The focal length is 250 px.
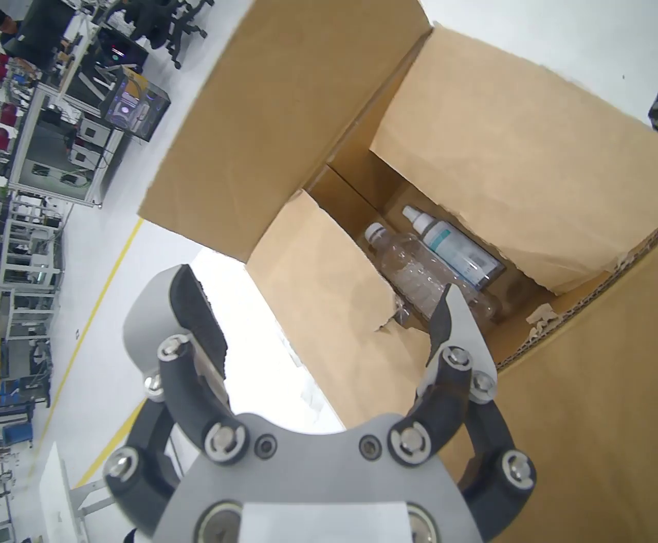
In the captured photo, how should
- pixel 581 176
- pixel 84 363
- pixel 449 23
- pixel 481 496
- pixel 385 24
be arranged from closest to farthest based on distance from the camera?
pixel 481 496 < pixel 581 176 < pixel 385 24 < pixel 449 23 < pixel 84 363

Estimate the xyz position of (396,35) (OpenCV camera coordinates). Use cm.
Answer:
(7.1, -22.8, 22.0)

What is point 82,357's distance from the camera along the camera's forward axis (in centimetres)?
271.5

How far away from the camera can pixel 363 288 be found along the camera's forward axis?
0.756ft

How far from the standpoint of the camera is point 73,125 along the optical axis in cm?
242.6

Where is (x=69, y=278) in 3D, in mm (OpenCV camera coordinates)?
(-3611, 57, 3311)

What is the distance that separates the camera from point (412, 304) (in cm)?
33.6

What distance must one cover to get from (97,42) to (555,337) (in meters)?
3.897

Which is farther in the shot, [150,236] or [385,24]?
[150,236]

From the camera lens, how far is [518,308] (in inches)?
10.54

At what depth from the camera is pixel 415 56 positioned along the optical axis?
9.49 inches

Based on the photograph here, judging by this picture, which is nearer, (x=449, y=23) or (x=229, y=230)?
(x=229, y=230)

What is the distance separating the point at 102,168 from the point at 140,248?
1.305 metres

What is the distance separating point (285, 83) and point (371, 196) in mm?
188

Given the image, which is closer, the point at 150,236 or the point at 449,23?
the point at 449,23

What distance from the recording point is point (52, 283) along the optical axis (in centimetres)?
353.4

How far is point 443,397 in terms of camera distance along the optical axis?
7.2 centimetres

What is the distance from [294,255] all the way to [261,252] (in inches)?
2.35

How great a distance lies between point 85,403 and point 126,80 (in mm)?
3304

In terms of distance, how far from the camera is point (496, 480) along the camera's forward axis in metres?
0.063

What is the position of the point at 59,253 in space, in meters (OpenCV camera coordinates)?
(-4.202, -0.332, 3.670)

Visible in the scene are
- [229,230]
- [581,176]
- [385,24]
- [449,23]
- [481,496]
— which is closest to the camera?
[481,496]

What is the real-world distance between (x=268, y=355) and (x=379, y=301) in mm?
309
